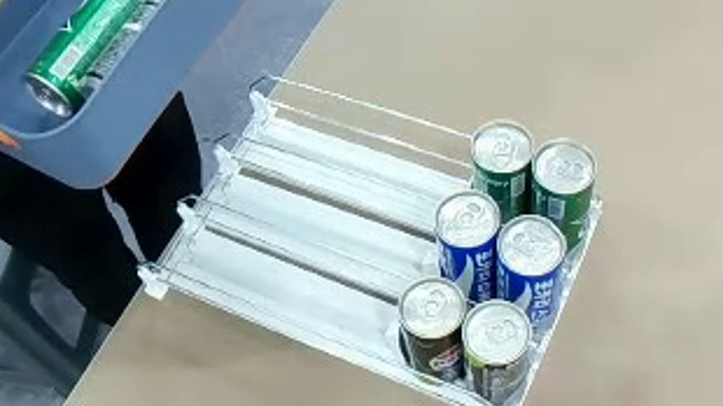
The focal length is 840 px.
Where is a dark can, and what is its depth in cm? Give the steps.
Position in the image: (434, 304)
Edges: (402, 330), (460, 330)
Span in the image = 460 - 402 = 58 px
Actual span ≈ 4.4 cm
Depth = focal length · actual span / span in the image = 840 · 4.4 / 58 = 63.7 cm
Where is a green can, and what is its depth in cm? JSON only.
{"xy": [66, 75], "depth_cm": 65.2}
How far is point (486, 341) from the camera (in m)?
0.610
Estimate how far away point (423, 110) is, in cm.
86.1
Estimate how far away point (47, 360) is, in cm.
164.4
